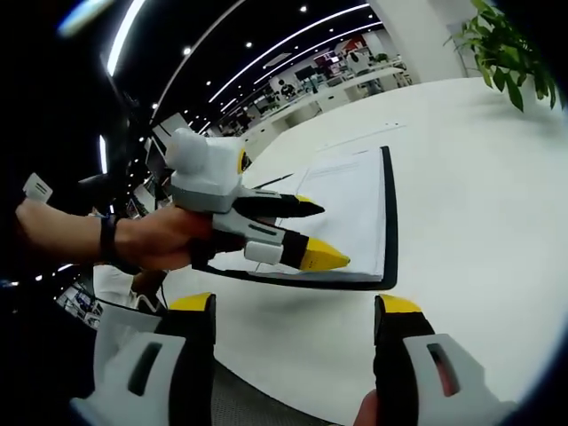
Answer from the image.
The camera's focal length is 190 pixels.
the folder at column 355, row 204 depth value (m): 0.27
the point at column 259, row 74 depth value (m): 4.53
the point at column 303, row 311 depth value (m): 0.20
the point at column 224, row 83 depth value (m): 4.26
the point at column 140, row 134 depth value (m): 3.32
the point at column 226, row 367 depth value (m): 0.18
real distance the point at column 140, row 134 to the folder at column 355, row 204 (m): 5.42
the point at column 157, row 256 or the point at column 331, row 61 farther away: point at column 331, row 61
